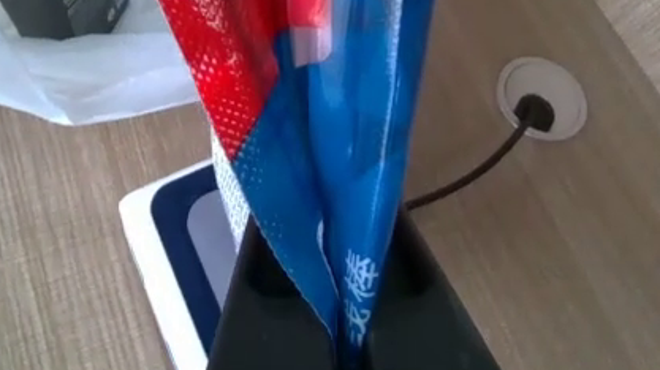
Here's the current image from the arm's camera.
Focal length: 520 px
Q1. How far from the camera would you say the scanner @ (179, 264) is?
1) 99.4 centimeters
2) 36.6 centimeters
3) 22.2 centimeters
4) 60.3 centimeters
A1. 3) 22.2 centimeters

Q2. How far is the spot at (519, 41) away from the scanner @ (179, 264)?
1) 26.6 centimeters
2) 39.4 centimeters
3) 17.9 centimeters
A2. 1) 26.6 centimeters

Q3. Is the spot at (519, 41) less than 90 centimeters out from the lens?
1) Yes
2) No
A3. 1) Yes

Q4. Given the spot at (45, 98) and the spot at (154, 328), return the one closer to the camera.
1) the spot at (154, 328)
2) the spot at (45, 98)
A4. 2) the spot at (45, 98)

